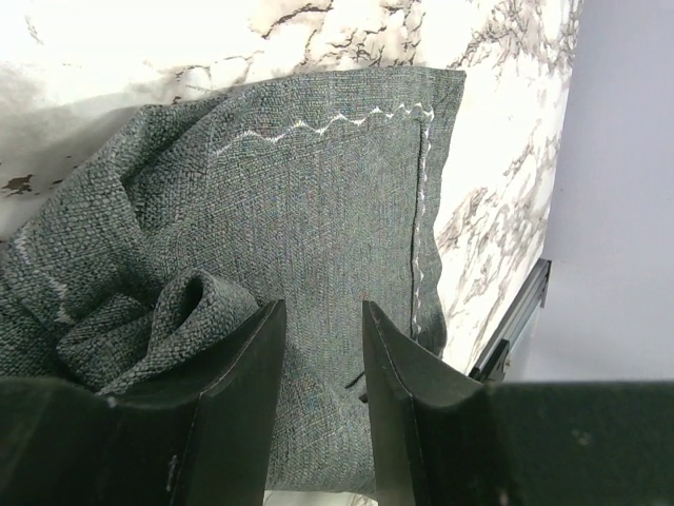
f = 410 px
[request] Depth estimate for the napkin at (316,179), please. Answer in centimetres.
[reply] 16.0 centimeters.
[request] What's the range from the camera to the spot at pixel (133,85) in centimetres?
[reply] 10.0 centimeters.
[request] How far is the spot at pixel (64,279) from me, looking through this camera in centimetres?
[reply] 9.0 centimeters.
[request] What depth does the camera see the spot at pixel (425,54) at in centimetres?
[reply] 21.1 centimeters.
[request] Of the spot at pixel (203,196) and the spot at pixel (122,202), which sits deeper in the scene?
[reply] The spot at pixel (203,196).
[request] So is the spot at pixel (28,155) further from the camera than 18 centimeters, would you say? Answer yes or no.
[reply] No.
